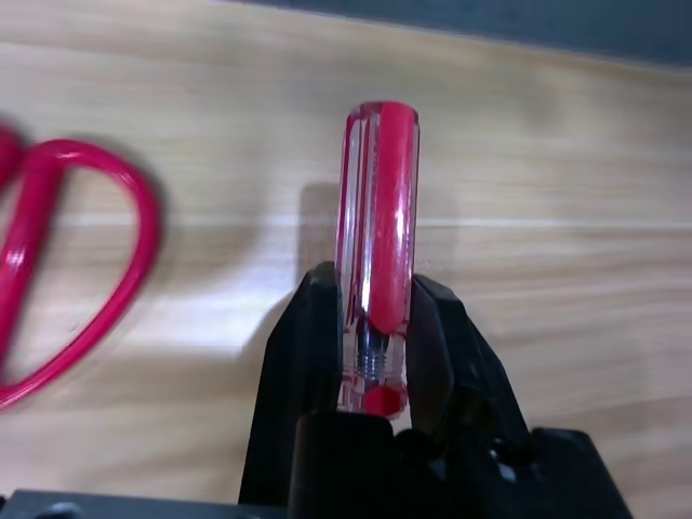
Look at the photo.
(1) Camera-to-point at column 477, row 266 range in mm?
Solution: 169
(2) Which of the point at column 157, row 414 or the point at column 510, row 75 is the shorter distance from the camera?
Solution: point at column 157, row 414
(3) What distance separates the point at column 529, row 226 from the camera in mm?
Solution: 179
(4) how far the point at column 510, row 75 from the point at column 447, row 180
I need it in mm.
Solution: 71
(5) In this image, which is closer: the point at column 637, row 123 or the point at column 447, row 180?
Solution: point at column 447, row 180
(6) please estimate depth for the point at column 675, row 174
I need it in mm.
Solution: 206
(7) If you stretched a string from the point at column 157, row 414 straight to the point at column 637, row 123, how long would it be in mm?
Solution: 248
